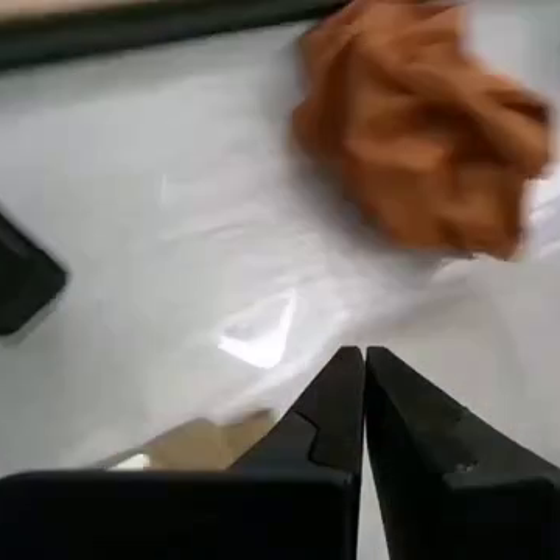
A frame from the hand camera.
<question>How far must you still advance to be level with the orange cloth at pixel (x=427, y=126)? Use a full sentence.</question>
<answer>Looking down the gripper's axis, the fingertips are behind the orange cloth by 21.4 cm.</answer>
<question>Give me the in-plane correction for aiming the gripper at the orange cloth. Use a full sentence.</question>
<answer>Aiming the tool tip at the orange cloth without moving forward requires 5.2 cm to the right and 4.1 cm up.</answer>
